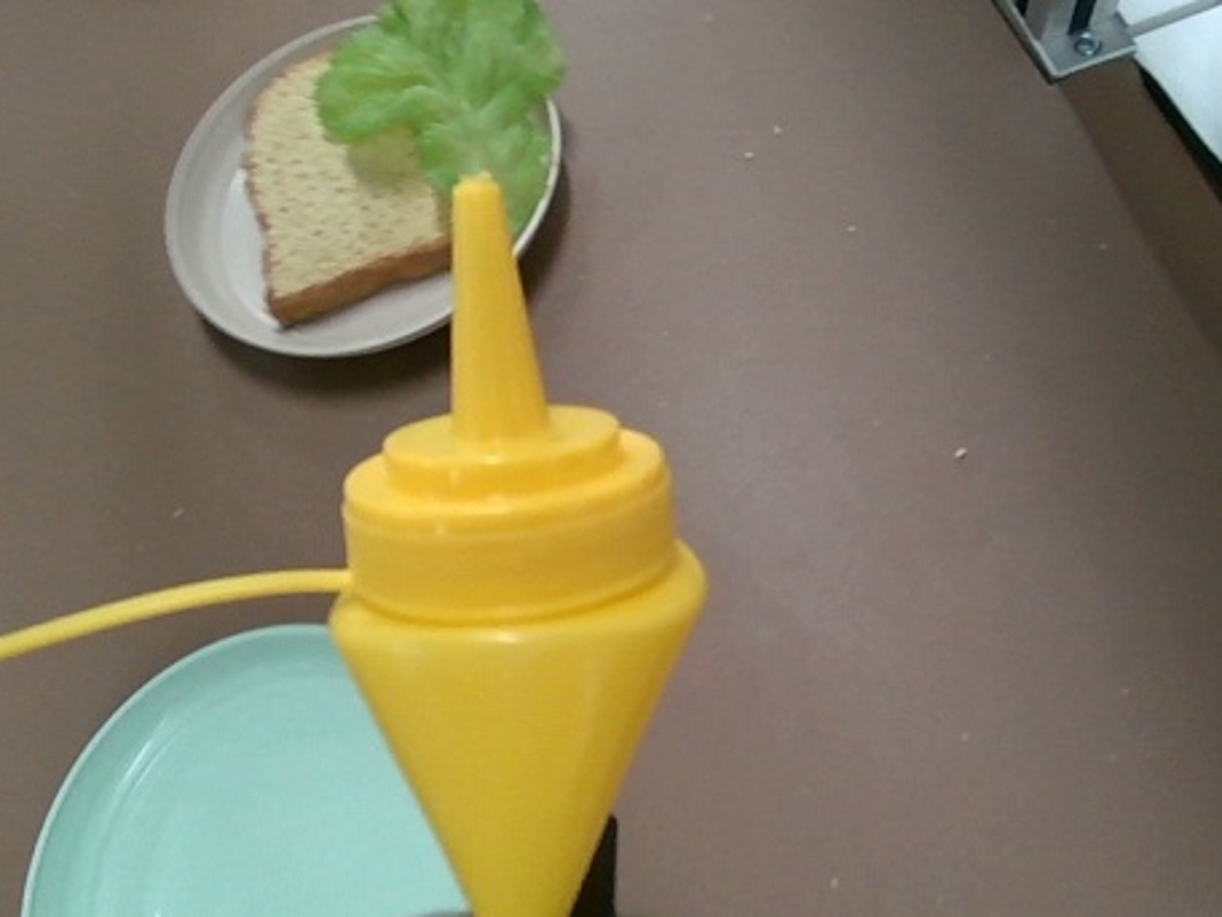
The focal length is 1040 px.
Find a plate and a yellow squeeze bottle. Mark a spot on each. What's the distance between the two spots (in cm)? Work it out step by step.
Plate: pixel (239, 816), depth ≈ 41.2 cm
Yellow squeeze bottle: pixel (521, 604), depth ≈ 11.0 cm
Difference across the image ≈ 18.5 cm
Depth difference = 41.2 - 11.0 = 30.2 cm
Straight-line distance = √(difference across the image² + depth difference²) = √(18.5² + 30.2²) = 35.4 cm
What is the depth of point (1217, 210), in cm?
44.4
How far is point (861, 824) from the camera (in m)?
0.377
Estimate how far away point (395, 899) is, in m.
0.390
